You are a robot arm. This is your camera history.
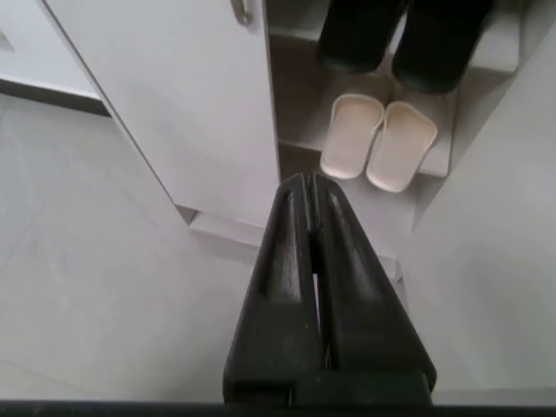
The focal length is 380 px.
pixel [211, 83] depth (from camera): 19.7in
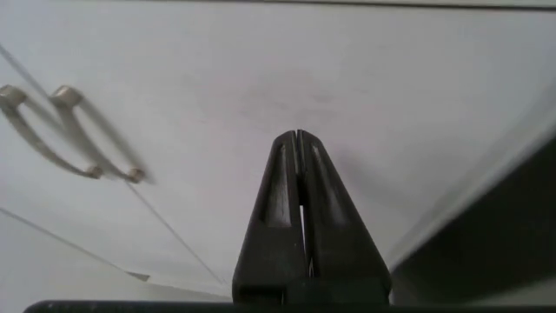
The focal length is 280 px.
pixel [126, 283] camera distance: 30.5in
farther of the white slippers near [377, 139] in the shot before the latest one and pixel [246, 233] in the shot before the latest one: pixel [246, 233] in the shot before the latest one
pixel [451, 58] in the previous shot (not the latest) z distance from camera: 15.4in
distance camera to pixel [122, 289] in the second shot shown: 30.0in
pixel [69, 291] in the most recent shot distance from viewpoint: 29.4in
